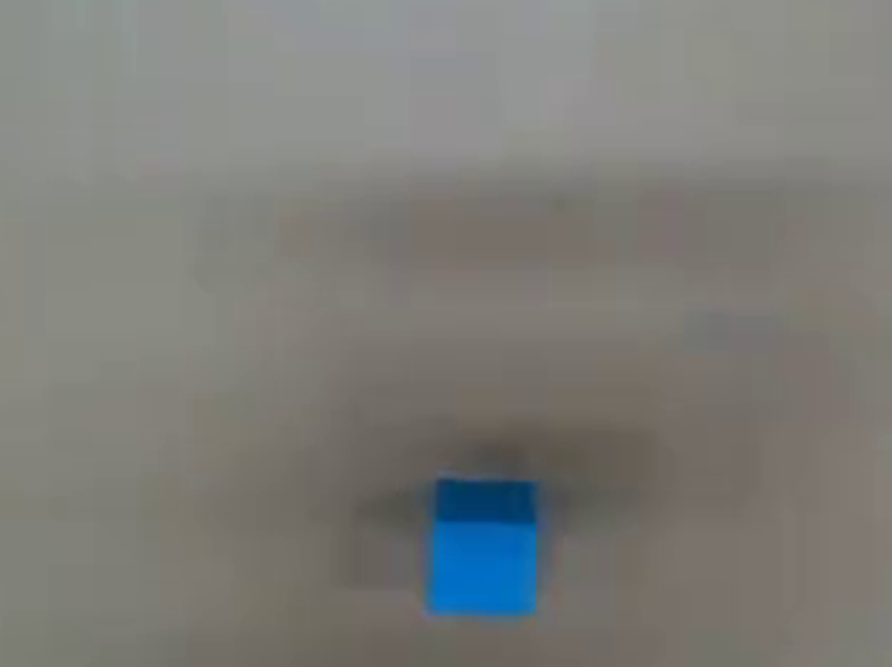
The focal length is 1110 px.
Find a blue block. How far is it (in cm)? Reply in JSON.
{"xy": [480, 574], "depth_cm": 37.2}
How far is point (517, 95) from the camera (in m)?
0.360
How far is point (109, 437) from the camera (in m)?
0.389
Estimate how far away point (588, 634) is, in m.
0.424
